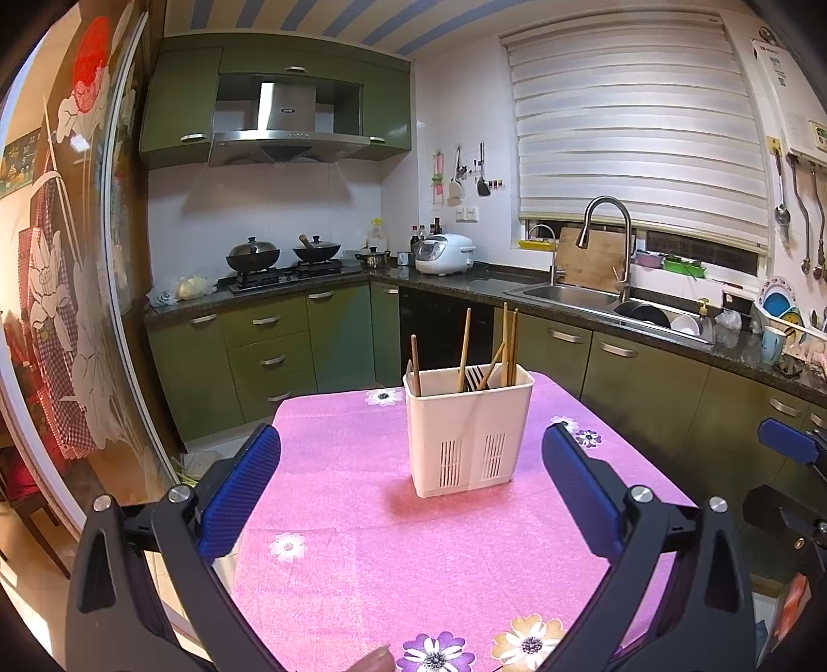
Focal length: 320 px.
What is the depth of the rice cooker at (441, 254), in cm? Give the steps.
Physical span ≈ 29.9 cm
Endpoints: (415, 254), (472, 254)
Span in pixels = 472 − 415 = 57 px
Depth = focal length × physical span / span in pixels = 320 × 29.9 / 57 = 167.9 cm
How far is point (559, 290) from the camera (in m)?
1.282
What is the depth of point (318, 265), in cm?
185.6
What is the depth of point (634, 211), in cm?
112.2
